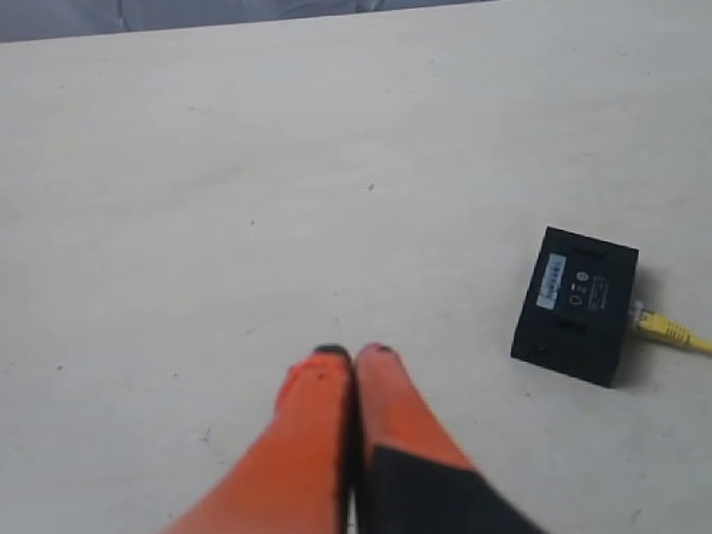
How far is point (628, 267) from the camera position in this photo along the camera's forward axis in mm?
410

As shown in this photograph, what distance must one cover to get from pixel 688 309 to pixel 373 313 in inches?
7.23

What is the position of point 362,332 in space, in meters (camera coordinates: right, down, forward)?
(0.004, 0.038, 0.414)

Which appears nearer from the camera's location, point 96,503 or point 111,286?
point 96,503

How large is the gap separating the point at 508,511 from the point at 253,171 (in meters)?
0.452

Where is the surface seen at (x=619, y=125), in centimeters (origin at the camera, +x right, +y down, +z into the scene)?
(20.1, -10.8, 53.7)

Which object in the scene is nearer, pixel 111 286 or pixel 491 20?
pixel 111 286

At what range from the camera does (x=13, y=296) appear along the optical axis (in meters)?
0.437

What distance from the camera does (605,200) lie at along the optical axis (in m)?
0.483

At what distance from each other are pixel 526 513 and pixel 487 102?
0.327 meters

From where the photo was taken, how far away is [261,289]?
43.7 cm

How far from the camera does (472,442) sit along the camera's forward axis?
0.369 metres

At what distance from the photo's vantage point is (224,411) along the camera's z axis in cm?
38.3

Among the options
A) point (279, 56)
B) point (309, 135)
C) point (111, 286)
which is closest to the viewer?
point (111, 286)

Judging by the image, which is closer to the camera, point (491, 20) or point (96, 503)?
point (96, 503)

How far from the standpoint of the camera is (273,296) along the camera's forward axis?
0.433 meters

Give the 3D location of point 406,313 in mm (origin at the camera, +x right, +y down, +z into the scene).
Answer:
(30, 27, 423)

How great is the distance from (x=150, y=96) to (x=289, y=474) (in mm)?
543

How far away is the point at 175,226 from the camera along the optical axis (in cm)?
47.3

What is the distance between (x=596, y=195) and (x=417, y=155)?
0.421 feet

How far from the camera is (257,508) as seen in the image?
72mm

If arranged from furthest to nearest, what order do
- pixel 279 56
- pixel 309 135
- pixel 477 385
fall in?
pixel 279 56
pixel 309 135
pixel 477 385

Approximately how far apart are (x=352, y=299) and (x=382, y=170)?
0.395 feet
